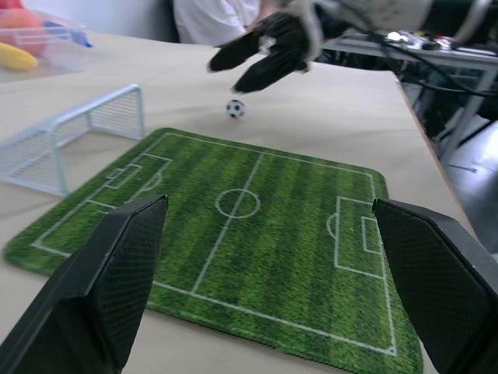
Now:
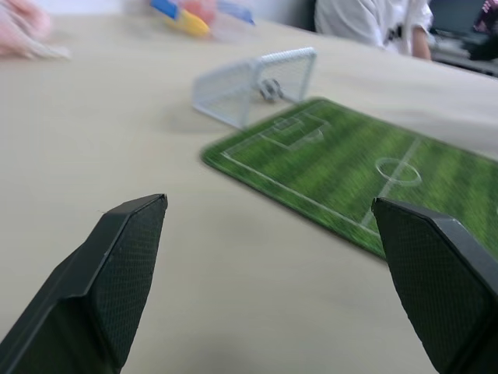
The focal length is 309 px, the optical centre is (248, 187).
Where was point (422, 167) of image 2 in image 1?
[262, 191]
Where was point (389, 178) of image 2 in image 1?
[229, 216]
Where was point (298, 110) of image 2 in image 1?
[138, 152]
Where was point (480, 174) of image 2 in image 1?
[316, 182]
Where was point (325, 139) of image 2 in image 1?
[165, 183]
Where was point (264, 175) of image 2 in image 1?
hidden
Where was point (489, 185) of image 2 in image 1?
[322, 192]
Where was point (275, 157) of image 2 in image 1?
hidden
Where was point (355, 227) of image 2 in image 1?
[184, 298]
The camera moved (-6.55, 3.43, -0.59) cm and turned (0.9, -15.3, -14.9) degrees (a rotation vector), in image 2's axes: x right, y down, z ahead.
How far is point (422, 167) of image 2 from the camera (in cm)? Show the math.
Same point in image 1: (262, 191)
Lens distortion: small
Without the rotation = (262, 191) rotated by (-0.9, 15.3, 14.9) degrees = (345, 211)
Parallax in x = 345 − 422 = -77 px
Pixels from centre = 345 − 248 = 97 px
Depth = (focal length × move right − pixels from centre × move ahead) ÷ parallax = (309 × (-6.55) − 97 × (-0.59)) ÷ (-77) = (-2023.95 − (-57.23)) ÷ (-77) = -1966.72 ÷ (-77) = 25.5 cm
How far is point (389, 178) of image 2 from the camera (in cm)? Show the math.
Same point in image 1: (229, 216)
Lens distortion: small
Without the rotation = (229, 216) rotated by (-0.9, 15.3, 14.9) degrees = (304, 226)
Parallax in x = 304 − 389 = -85 px
Pixels from centre = 304 − 248 = 56 px
Depth = (focal length × move right − pixels from centre × move ahead) ÷ parallax = (309 × (-6.55) − 56 × (-0.59)) ÷ (-85) = (-2023.95 − (-33.04)) ÷ (-85) = -1990.91 ÷ (-85) = 23.4 cm
